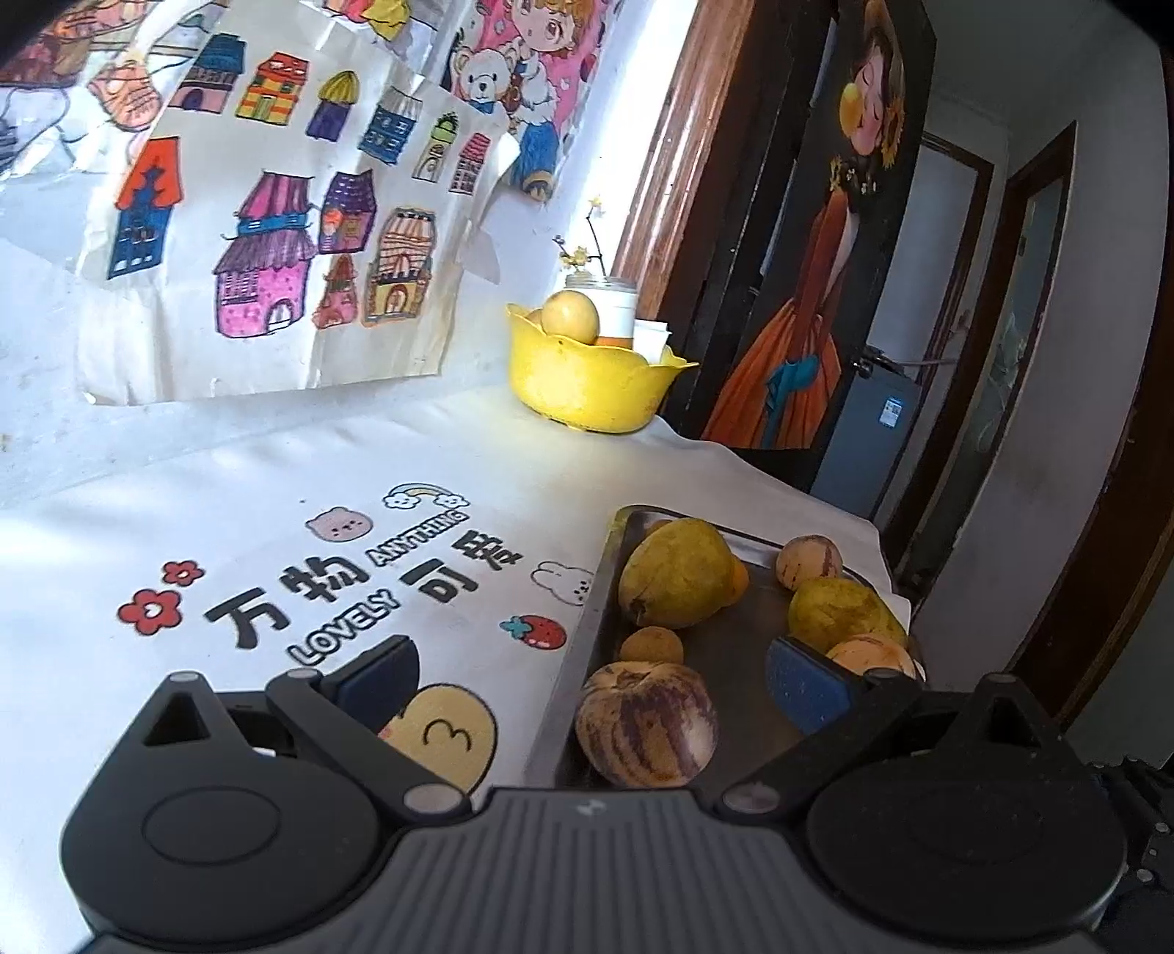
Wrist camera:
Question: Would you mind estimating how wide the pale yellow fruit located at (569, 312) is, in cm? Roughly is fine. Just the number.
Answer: 6

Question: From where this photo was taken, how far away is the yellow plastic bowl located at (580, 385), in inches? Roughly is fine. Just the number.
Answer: 21

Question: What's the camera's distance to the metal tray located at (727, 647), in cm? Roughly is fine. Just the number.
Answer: 28

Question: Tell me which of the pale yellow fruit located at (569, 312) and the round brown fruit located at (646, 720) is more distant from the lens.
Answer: pale yellow fruit

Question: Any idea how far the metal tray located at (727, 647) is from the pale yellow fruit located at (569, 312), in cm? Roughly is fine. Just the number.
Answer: 34

